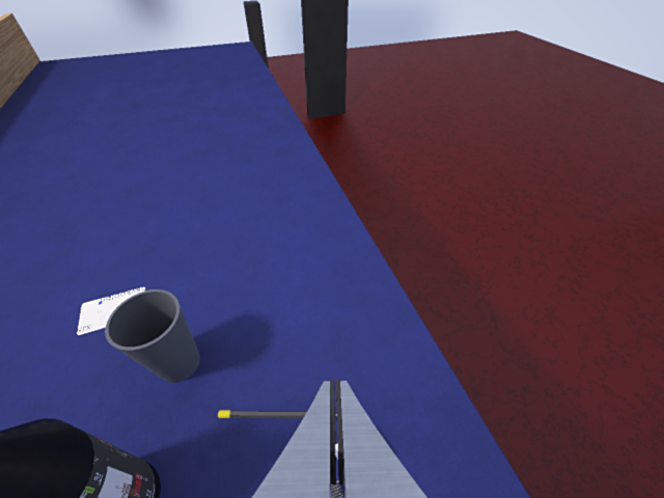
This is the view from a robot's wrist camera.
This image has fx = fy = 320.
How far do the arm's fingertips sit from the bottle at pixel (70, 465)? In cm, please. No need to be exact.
~21cm
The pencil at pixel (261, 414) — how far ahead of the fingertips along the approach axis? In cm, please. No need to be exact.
~20cm
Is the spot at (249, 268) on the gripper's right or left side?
Left
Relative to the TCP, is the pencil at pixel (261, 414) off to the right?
No
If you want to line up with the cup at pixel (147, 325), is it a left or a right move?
Left
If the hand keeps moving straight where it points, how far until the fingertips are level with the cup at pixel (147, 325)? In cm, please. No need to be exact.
~23cm
